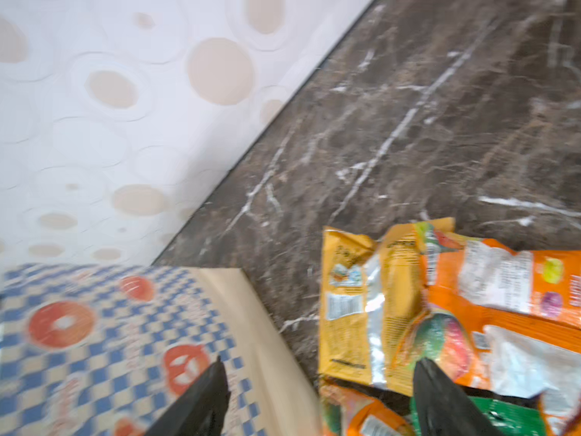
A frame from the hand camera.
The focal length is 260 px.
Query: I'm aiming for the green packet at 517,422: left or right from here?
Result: Should be right.
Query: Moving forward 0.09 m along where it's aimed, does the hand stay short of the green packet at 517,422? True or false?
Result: false
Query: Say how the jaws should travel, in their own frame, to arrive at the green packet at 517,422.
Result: You'd move 0.149 m to the right, 0.123 m down and 0.052 m forward.
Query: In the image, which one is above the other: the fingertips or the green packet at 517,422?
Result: The fingertips appear above the green packet at 517,422 in the image.
